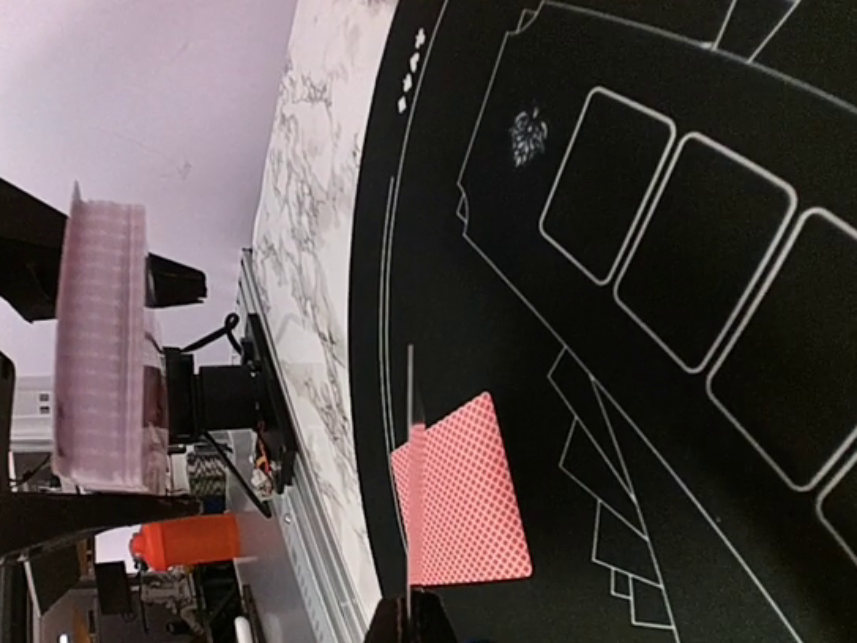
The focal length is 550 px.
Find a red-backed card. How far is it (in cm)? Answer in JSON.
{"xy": [471, 542], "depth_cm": 18.9}
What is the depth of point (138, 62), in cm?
46.2
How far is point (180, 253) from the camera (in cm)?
63.5
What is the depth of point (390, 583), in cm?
25.7
